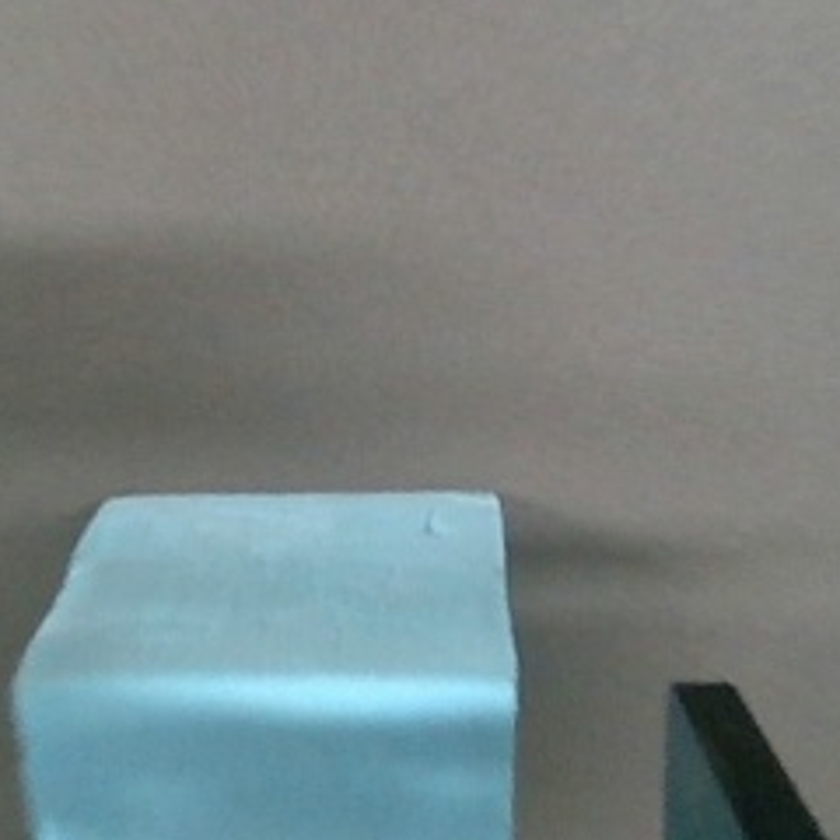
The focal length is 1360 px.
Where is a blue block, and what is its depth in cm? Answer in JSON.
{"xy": [274, 757], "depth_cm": 14.9}
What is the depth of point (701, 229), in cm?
20.7
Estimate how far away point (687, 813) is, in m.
0.14
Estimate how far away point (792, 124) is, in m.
0.20
